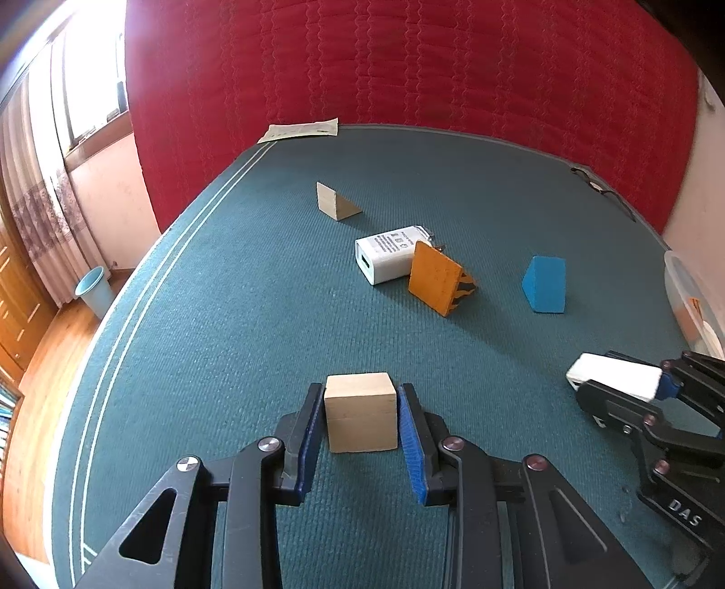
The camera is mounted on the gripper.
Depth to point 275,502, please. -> 6.4 cm.
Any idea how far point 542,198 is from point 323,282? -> 30.3 cm.
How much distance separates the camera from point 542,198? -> 28.0 cm.
